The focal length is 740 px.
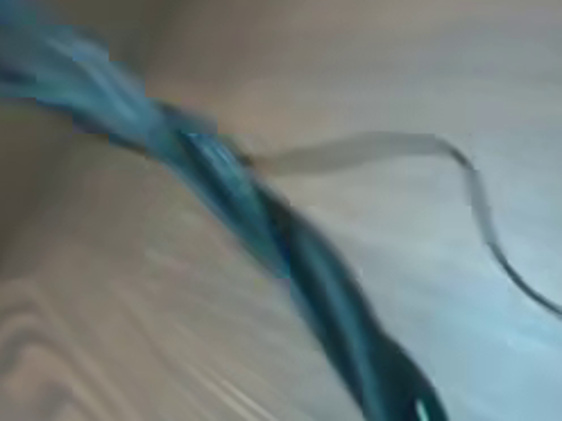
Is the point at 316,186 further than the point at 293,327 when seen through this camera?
Yes

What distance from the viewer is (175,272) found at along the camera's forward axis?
0.679 m

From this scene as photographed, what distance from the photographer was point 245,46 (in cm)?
79.8

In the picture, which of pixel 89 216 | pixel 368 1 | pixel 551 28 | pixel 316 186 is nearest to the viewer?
pixel 551 28

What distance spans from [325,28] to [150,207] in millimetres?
247

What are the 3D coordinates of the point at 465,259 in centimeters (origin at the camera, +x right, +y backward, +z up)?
(11.6, -45.1, -3.0)

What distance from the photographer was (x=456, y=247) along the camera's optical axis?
1.510 feet

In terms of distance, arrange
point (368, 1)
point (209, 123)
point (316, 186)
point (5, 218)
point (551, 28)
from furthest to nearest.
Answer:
point (5, 218), point (209, 123), point (368, 1), point (316, 186), point (551, 28)

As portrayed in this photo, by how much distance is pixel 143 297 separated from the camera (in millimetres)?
697

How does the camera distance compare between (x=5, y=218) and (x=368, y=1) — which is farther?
(x=5, y=218)

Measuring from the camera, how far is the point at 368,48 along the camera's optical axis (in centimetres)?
63.9

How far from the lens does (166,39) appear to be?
3.115ft

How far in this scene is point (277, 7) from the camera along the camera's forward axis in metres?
0.793

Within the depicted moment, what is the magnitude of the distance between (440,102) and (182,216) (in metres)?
0.287

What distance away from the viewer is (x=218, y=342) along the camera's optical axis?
587mm

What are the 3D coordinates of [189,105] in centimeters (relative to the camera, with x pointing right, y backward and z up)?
(-9.2, -82.1, 11.1)

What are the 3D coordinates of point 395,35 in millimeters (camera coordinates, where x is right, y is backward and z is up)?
(98, -622, 148)

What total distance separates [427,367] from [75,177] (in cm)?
60.9

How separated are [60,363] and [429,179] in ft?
1.390

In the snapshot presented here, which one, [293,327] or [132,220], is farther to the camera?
[132,220]

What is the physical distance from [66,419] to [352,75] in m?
0.393

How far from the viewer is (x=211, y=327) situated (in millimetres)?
604

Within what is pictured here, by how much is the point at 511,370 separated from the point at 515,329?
24mm
